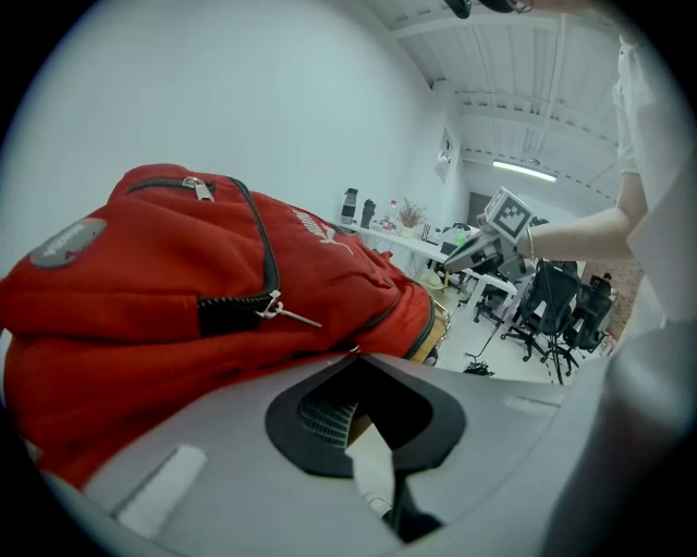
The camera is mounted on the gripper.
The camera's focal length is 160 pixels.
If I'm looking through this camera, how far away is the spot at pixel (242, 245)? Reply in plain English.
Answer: About 95 mm.
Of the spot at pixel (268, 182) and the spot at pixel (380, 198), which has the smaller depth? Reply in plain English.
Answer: The spot at pixel (268, 182) is the nearer one.
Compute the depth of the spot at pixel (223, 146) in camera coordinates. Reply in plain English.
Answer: Close to 538 mm.
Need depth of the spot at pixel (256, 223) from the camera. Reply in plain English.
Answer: The depth is 123 mm.
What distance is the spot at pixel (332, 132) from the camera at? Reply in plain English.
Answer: Approximately 869 mm.
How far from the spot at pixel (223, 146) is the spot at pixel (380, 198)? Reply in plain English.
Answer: I'd say 1300 mm.
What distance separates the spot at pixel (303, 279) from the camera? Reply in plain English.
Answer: Close to 122 mm.
